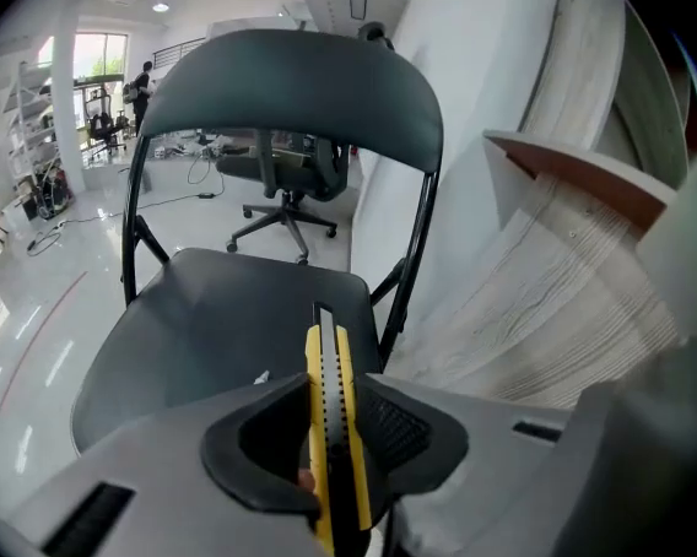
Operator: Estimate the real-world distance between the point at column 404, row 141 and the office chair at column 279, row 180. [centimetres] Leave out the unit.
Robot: 64.3
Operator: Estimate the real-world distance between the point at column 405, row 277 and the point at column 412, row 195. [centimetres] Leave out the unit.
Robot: 38.0
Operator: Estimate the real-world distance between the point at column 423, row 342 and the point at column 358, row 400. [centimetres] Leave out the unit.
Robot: 33.6
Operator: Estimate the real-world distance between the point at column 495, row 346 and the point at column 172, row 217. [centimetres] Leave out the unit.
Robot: 166.3
